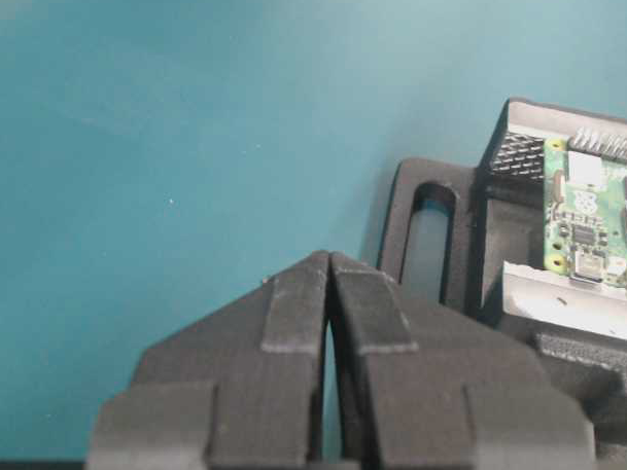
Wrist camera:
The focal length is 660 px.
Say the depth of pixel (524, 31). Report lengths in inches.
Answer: 15.1
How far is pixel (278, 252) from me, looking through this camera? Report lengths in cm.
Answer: 27.3
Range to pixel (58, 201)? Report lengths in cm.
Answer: 28.0
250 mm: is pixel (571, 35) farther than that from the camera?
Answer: Yes
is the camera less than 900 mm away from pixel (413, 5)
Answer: Yes
